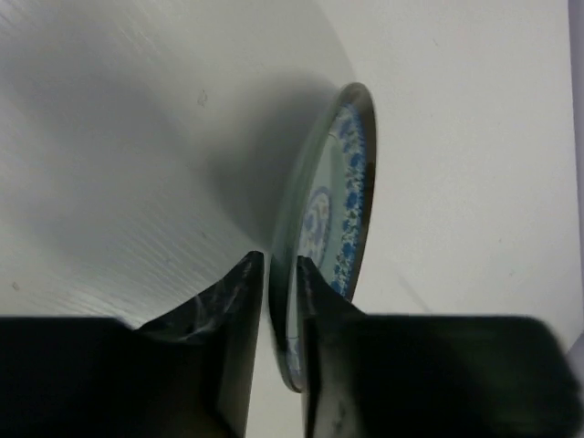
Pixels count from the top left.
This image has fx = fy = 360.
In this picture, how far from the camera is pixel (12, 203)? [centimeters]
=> roughly 13.9 cm
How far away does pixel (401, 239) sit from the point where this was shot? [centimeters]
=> roughly 28.8 cm
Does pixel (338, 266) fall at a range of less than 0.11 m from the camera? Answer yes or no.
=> no
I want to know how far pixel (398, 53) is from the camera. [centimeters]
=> roughly 21.6 cm
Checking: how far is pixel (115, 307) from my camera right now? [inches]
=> roughly 7.0 in
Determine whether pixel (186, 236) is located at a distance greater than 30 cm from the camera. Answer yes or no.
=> no
